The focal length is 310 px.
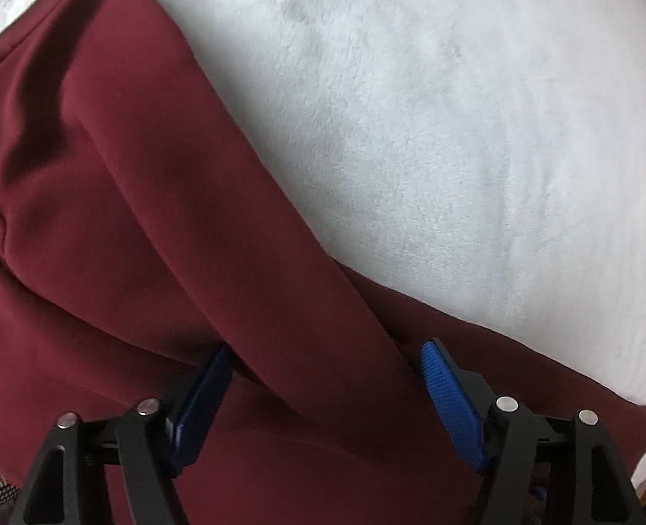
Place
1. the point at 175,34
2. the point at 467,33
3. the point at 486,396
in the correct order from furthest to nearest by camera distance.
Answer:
the point at 467,33 > the point at 175,34 > the point at 486,396

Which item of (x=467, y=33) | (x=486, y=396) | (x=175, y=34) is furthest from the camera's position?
(x=467, y=33)

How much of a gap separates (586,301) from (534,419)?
5.96 inches

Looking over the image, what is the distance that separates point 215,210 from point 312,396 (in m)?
0.08

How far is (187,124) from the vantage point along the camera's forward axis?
99mm

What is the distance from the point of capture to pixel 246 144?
112 millimetres

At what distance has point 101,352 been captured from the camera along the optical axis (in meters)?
0.11

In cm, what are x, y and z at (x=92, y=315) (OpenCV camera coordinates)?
(-10.2, 2.3, 10.7)

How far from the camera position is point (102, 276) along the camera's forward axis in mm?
107

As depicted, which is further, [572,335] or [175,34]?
[572,335]

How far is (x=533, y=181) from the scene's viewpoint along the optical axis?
0.14m

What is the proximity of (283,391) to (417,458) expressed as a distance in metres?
0.09

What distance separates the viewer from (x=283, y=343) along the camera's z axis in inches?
4.36

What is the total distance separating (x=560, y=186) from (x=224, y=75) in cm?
19.7

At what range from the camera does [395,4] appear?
0.13 metres

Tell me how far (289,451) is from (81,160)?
0.17 metres

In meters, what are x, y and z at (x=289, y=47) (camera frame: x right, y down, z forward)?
(-0.016, -0.100, 0.118)

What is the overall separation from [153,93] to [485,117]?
0.525ft

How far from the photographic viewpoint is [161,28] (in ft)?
0.31

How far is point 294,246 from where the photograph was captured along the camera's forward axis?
11.3 cm

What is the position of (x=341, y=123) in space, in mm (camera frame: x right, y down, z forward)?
(8, -59, 123)

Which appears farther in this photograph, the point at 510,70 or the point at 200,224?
the point at 510,70
